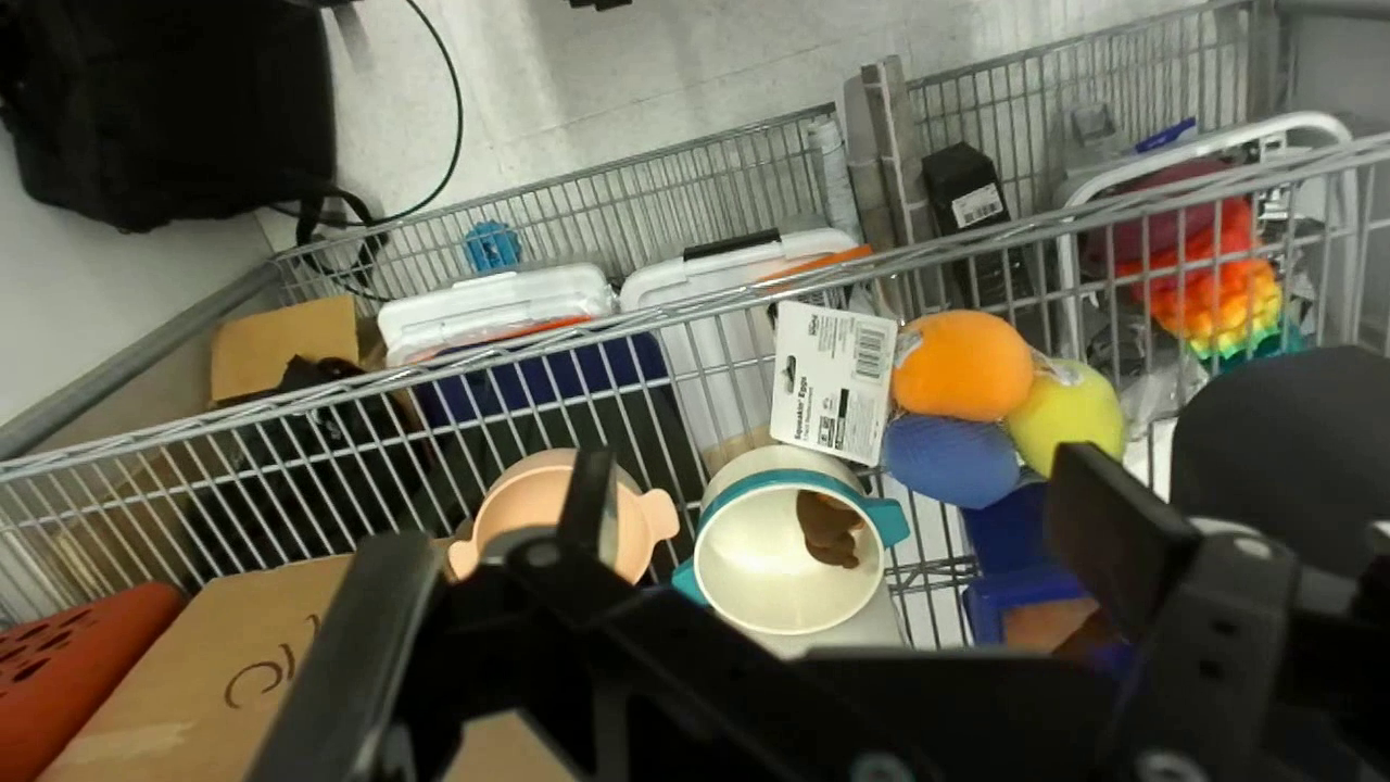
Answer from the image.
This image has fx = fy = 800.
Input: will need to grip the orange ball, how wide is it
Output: That'd be about 77 mm.
